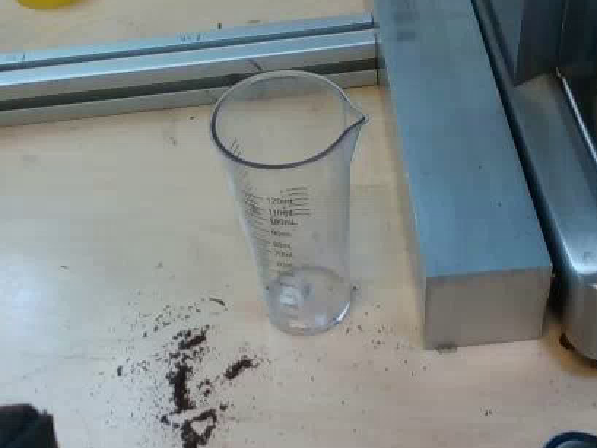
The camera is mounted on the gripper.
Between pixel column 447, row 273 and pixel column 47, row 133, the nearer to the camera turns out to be pixel column 447, row 273.
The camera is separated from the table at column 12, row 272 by 437 millimetres.
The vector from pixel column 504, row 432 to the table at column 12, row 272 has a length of 245 millimetres.
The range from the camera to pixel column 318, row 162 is 312 millimetres.
